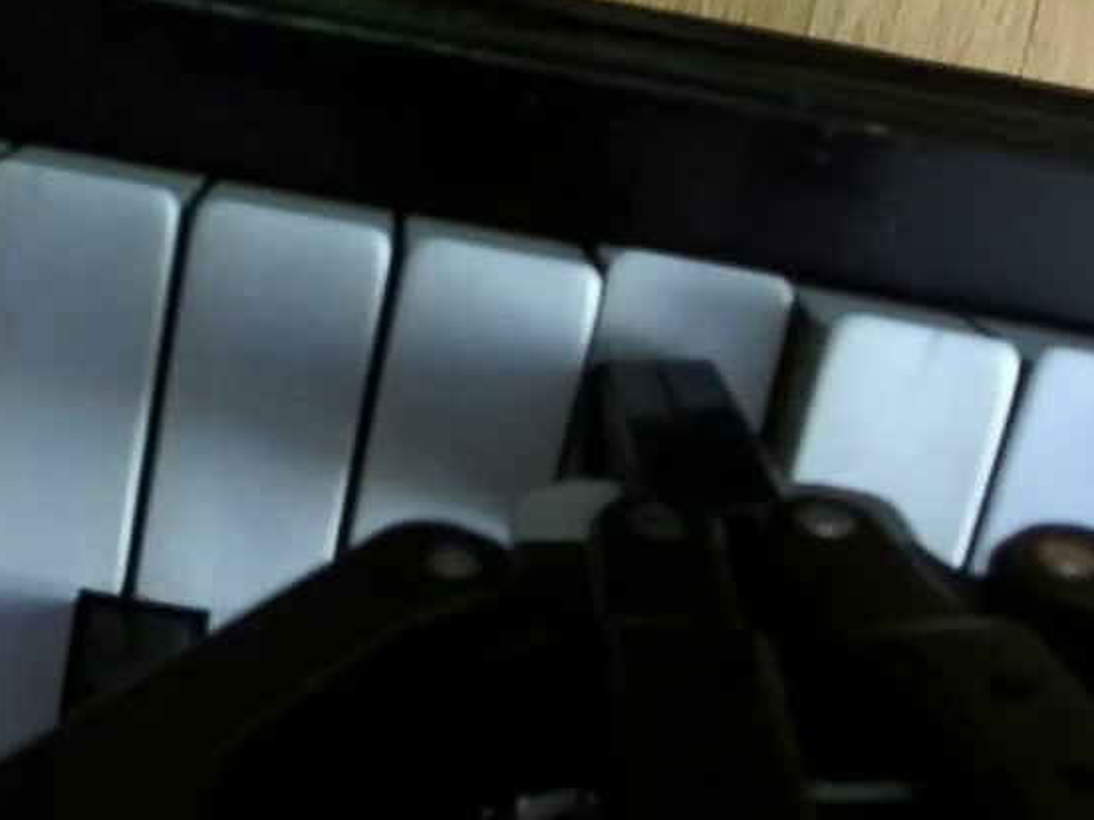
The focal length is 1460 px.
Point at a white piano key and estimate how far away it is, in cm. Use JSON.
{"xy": [693, 312], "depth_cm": 16.3}
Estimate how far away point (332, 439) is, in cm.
16.5
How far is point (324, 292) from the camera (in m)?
0.16
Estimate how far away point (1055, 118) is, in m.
0.18
